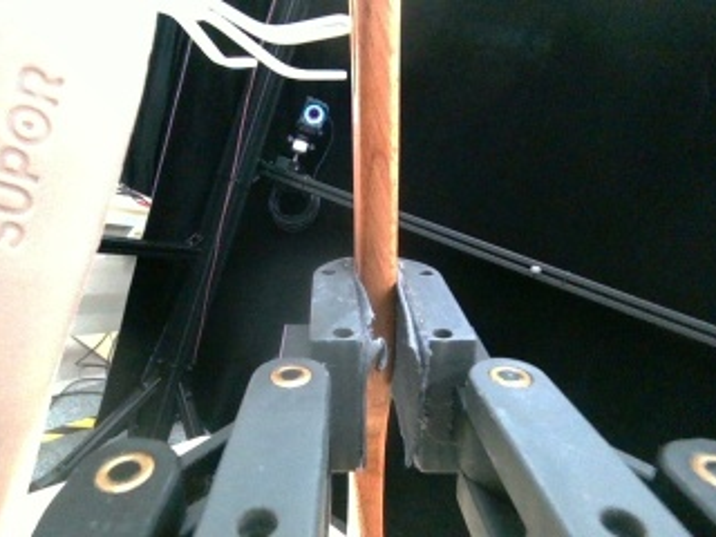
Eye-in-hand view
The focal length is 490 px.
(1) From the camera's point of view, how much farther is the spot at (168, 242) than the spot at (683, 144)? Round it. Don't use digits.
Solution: twenty-eight centimetres
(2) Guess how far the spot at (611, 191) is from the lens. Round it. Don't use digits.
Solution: one hundred eight centimetres
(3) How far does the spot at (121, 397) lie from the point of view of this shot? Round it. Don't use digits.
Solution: one hundred thirty-nine centimetres
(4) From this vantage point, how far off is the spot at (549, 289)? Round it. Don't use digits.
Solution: one hundred thirteen centimetres
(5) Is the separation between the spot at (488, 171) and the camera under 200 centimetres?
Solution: yep
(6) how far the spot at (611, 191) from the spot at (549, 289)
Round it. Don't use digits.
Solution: twenty-five centimetres
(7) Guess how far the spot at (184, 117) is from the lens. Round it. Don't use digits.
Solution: one hundred twenty-two centimetres
